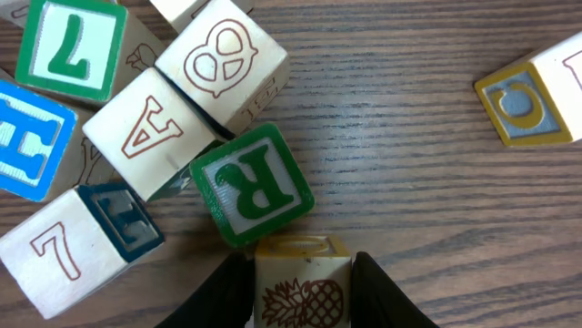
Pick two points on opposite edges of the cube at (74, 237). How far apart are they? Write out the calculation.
Physical size: about 3.0 cm
Edge pixels: (50, 202), (106, 282)
Size in pixels = sqrt((106 - 50)^2 + (282 - 202)^2) = 98 px
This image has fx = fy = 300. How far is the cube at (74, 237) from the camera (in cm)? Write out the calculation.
Depth = focal length * physical size / size in pixels = 300 * 3.0 / 98 = 9.2 cm
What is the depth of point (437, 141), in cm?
12.1
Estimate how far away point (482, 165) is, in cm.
12.1
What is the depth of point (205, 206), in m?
0.120
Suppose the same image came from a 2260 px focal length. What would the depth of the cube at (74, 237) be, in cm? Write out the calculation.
Depth = focal length * physical size / size in pixels = 2260 * 3.0 / 98 = 69.2 cm
